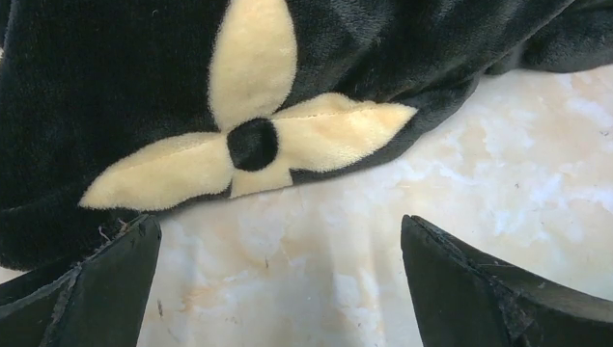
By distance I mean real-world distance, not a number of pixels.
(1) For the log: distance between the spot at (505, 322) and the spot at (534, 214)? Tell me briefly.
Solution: roughly 154 millimeters
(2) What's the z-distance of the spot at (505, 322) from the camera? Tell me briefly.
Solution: Its depth is about 83 millimeters.
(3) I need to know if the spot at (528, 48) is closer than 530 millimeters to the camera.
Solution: yes
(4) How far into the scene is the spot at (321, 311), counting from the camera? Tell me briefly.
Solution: It's 194 millimeters away.
